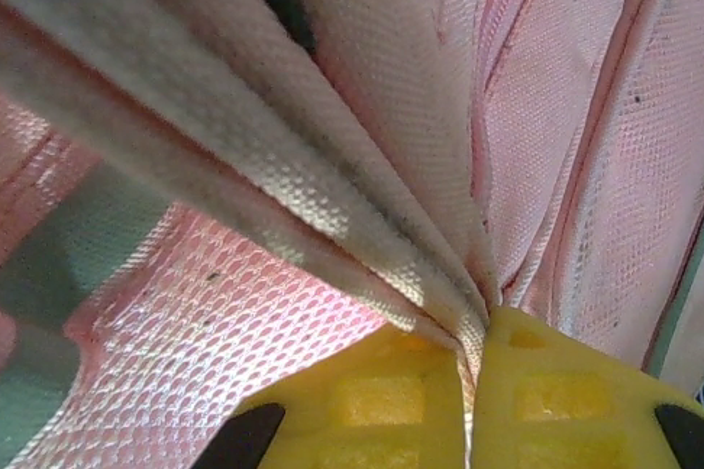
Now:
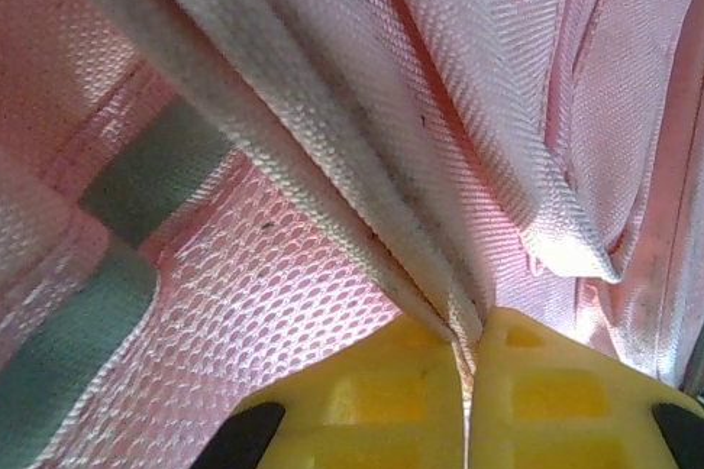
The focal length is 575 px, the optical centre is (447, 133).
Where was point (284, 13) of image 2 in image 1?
moved
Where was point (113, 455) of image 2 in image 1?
out of view
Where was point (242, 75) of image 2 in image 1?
moved
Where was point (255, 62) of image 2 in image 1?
moved
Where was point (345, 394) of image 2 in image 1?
moved
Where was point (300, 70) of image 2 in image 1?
moved
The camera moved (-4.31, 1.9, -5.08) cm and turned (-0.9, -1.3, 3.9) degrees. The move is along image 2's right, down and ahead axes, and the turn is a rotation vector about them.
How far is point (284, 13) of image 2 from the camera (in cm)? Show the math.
Match in image 1: it moved, so can't triangulate
Depth by eye ≈ 6.4 cm
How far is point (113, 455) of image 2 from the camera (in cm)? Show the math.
Match in image 1: out of view, so can't triangulate
Depth by eye ≈ 7.8 cm
